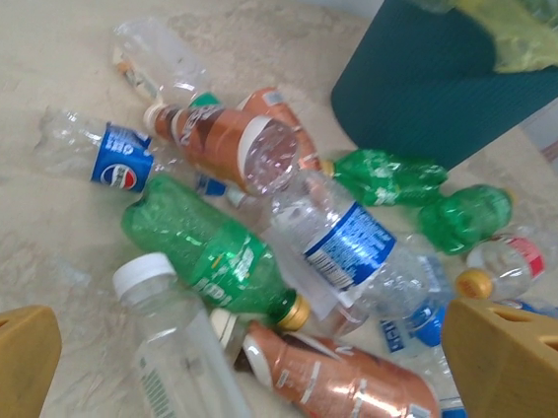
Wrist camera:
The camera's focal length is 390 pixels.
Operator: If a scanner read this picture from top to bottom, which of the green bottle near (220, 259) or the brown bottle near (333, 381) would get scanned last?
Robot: The brown bottle.
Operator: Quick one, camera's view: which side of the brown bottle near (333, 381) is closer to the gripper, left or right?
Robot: Left.
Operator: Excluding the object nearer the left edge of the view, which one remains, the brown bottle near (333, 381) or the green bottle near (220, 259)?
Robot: The brown bottle.
